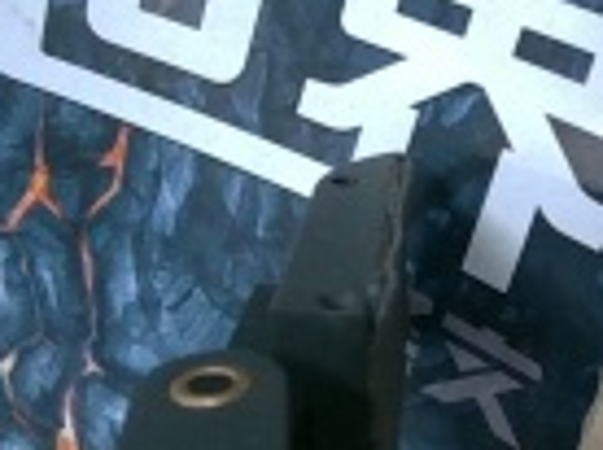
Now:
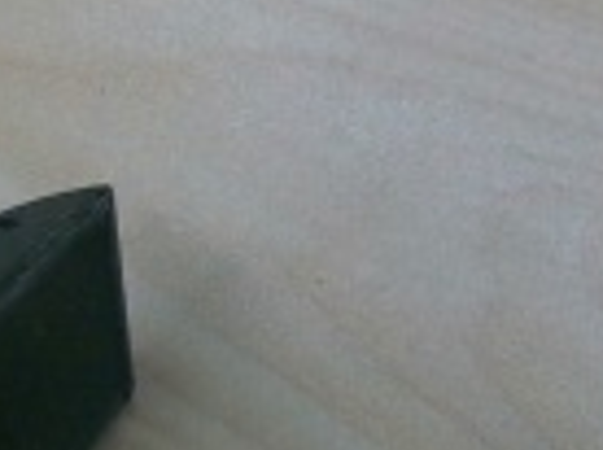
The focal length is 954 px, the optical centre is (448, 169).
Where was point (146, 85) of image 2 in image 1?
out of view
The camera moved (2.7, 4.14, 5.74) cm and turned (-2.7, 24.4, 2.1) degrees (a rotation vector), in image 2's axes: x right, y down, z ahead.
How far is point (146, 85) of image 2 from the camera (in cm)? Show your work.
Same point in image 1: out of view, so can't triangulate
Depth by eye ≈ 11.8 cm
